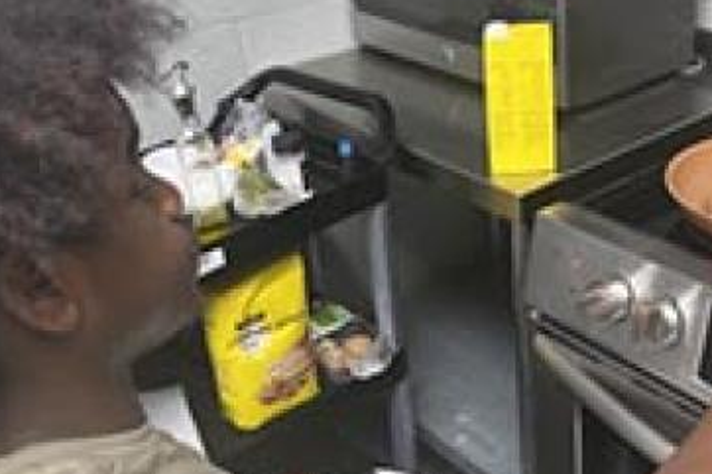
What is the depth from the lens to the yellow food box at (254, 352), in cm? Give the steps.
Opposite edges: (252, 272), (269, 422)
Real span across the line of sight ~ 16.7 cm
Span in the image = sqrt((269 - 252)**2 + (422 - 272)**2) = 151 px
Focal length ~ 1120 px
Depth = focal length * real span / span in the image = 1120 * 16.7 / 151 = 123.9 cm
